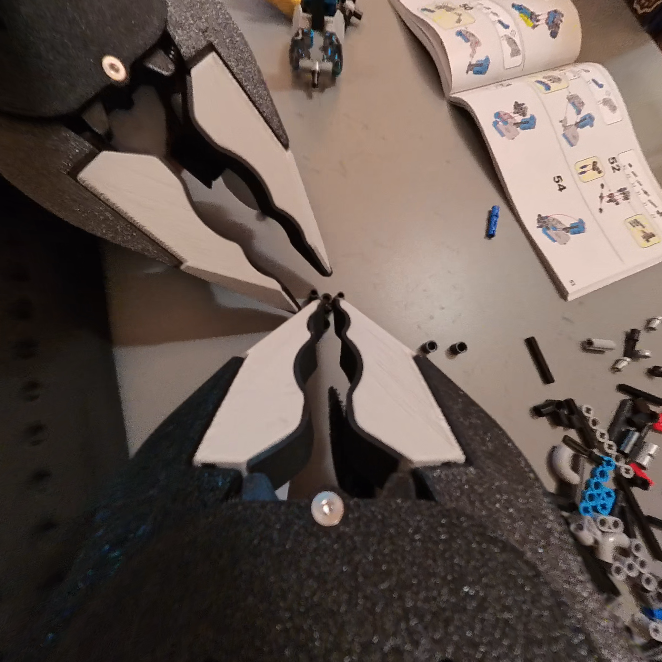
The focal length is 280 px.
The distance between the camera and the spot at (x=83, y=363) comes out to 5.7 in.
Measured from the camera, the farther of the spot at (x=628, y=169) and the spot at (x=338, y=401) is the spot at (x=628, y=169).
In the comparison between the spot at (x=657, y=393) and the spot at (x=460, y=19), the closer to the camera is the spot at (x=657, y=393).
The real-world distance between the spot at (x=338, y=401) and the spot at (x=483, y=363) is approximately 3.8 in.
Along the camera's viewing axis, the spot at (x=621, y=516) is 6.5 in out.
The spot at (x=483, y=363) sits 7.1 in from the camera.
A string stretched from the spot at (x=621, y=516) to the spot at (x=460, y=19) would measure 14.4 in.
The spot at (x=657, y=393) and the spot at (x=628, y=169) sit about 6.9 in from each other.
